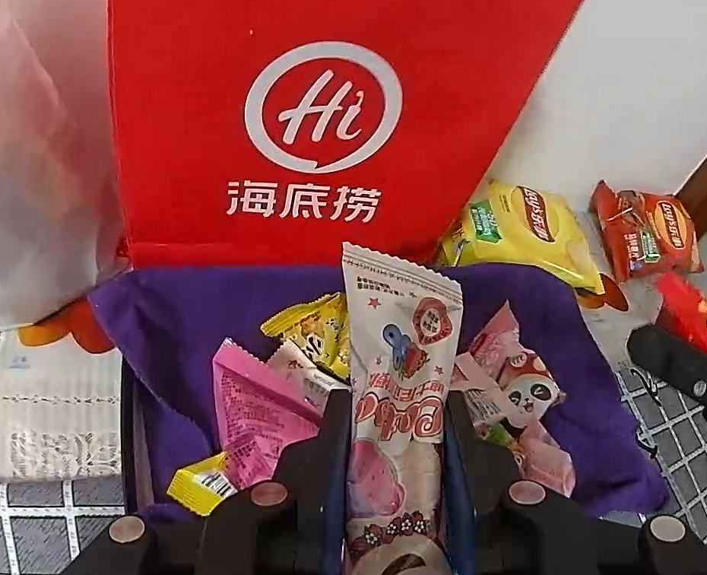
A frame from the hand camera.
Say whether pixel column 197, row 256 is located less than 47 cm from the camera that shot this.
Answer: yep
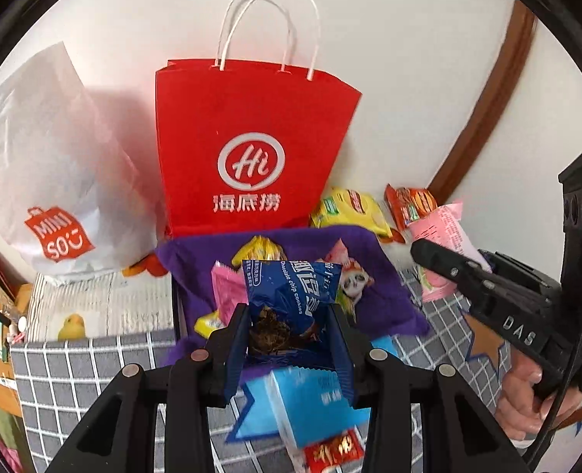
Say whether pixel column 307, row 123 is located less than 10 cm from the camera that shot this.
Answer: nope
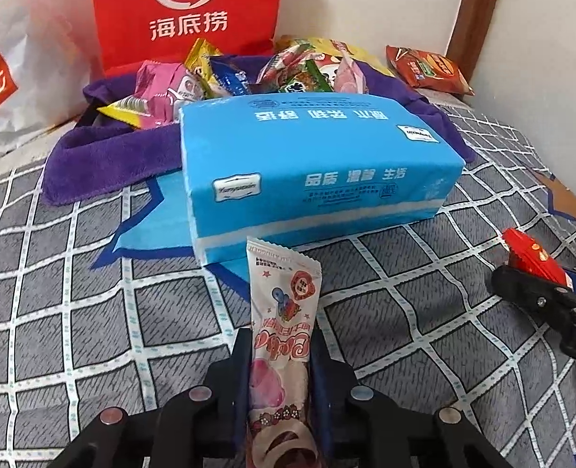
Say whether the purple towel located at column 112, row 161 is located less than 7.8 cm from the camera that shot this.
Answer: nope
